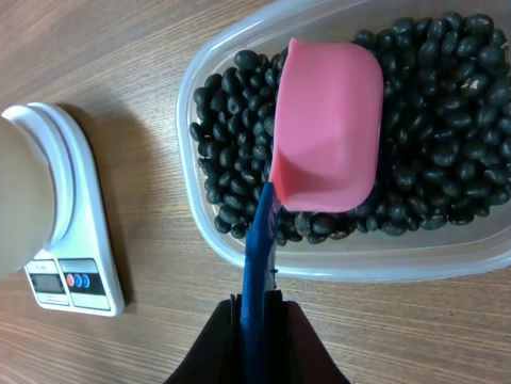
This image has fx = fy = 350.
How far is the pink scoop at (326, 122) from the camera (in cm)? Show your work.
True span ~ 6.4 cm
Edge pixels: (319, 211), (334, 43)
Apparent span = sqrt((334 - 319)**2 + (211 - 43)**2) = 169 px
Depth = focal length * true span / apparent span = 350 * 6.4 / 169 = 13.3 cm
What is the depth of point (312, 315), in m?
0.24
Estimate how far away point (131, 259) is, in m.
0.33
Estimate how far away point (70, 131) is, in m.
0.32
